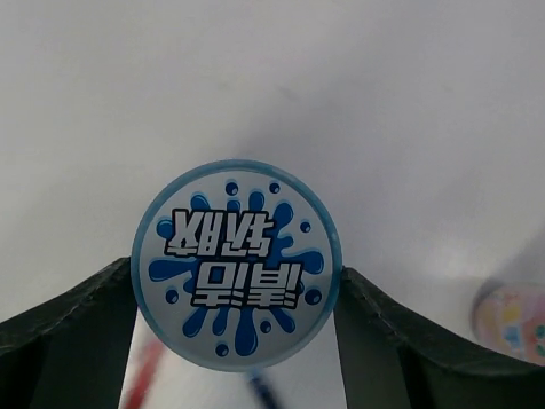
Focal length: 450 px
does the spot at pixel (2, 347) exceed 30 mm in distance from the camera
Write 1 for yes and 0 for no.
1
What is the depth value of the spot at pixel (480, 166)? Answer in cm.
28.3 cm
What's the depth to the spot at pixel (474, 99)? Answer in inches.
11.3 in
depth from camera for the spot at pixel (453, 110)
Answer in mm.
284 mm
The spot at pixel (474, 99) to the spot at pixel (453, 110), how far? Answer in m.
0.016 m
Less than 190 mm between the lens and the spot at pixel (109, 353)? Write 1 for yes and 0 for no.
1
